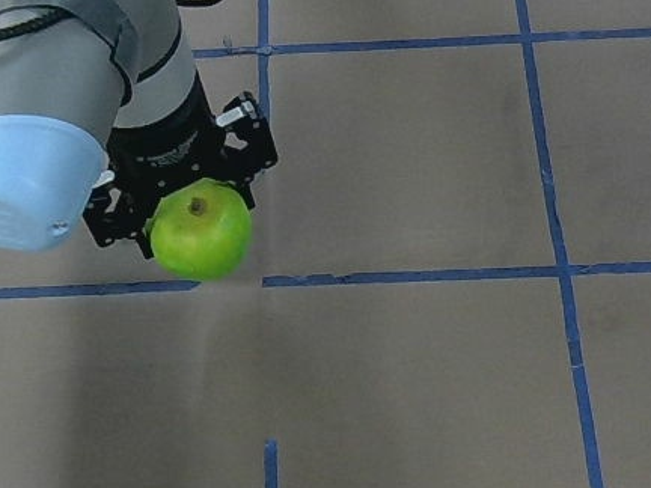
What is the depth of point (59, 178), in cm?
48.5
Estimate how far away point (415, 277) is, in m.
0.878
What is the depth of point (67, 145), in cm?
48.9
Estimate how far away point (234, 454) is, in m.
0.827
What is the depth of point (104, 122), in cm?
51.6
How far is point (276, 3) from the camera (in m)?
1.001
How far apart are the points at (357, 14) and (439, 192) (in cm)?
20.4
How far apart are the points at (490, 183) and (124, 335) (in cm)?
34.0
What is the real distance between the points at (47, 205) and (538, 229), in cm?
53.4
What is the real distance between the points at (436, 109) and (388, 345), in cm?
23.4
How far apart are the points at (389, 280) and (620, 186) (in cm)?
21.9
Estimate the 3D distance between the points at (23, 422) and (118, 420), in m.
0.077
